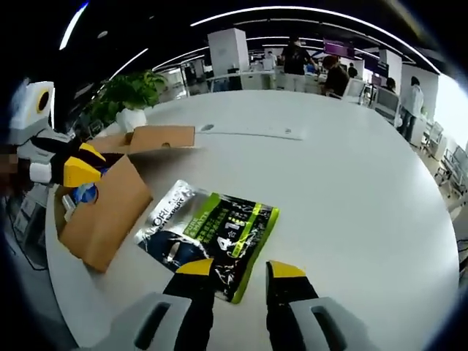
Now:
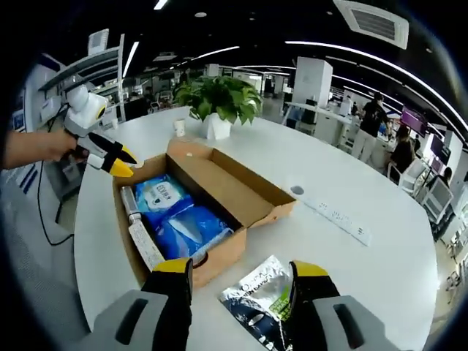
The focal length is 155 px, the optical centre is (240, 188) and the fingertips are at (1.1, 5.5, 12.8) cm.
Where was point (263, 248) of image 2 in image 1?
[172, 181]
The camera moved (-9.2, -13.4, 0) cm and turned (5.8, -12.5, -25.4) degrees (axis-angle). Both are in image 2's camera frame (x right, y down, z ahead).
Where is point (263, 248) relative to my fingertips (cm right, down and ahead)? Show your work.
In image 1: (172, 181)
Lens distortion: too large to triangulate
Depth ≈ 26.9 cm
Right of the camera ≈ 4.3 cm
Down from the camera ≈ 11.1 cm
Offset = (right, down, depth) - fingertips = (4.3, 11.1, 26.9) - (1.1, 5.5, 12.8) = (3.2, 5.6, 14.1) cm
Would closing now pinch that exact spot? no
